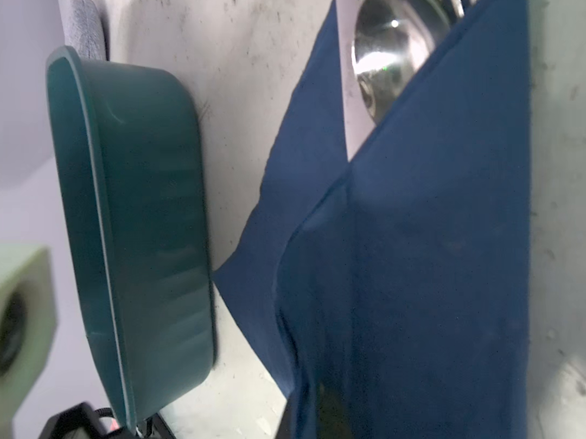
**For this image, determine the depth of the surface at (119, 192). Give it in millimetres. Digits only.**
201

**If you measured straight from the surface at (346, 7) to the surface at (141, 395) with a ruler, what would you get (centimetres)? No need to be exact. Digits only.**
24

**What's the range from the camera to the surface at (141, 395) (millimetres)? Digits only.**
239

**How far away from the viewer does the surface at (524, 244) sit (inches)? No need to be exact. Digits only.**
4

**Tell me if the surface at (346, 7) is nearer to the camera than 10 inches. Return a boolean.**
true

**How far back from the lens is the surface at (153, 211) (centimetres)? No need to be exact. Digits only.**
22

